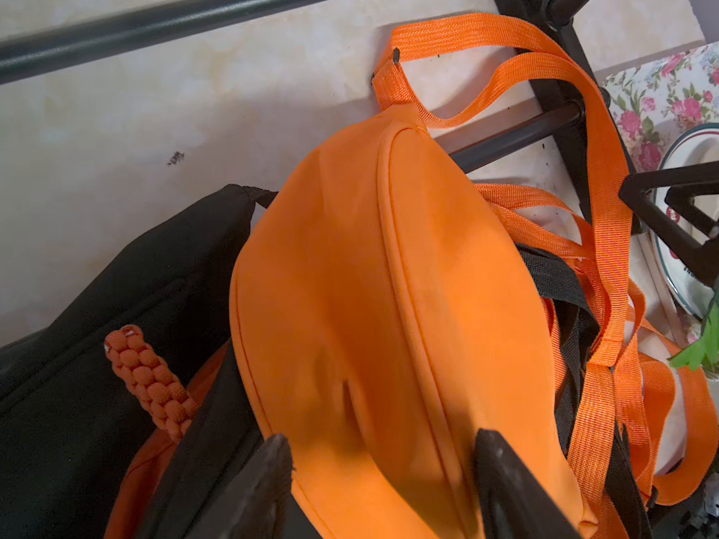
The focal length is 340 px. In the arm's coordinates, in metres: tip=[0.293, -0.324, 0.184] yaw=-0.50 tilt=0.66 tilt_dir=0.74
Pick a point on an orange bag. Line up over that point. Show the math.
Orange bag: at (388, 314)
Spot straight below the gripper: (366, 438)
Gap right in the picture ≈ 0.003 m
Gap up in the picture ≈ 0.037 m
Picture right, in the arm's axes = (cos(yaw), sin(yaw)) = (cos(-0.50), sin(-0.50)) = (0.878, -0.479)
Picture up, in the arm's axes = (-sin(yaw), cos(yaw)) = (0.479, 0.878)
Move = gap right * picture right + gap up * picture up = 0.003 * (0.878, -0.479) + 0.037 * (0.479, 0.878) = (0.020, 0.031) m
Target = tip + move = (0.293, -0.324) + (0.020, 0.031) = (0.313, -0.293) m
Distance to move = sqrt(0.020^2 + 0.031^2) = 0.037 m
Already lined up (within 0.02 m)? 0.037 >= 0.02, so no
